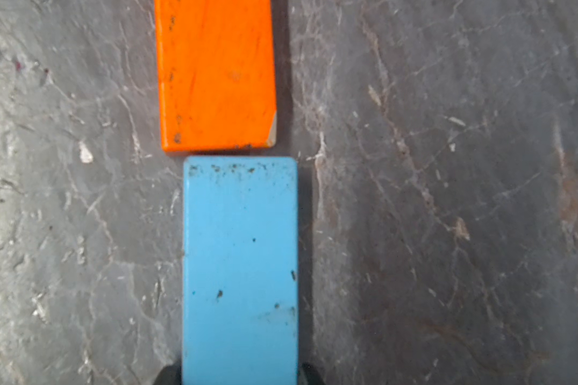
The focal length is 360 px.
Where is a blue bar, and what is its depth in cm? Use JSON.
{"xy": [240, 366], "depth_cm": 8.8}
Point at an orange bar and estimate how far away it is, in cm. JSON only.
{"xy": [214, 43], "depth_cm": 8.9}
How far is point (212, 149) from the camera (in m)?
0.09
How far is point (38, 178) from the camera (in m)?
0.10
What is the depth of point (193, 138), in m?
0.09
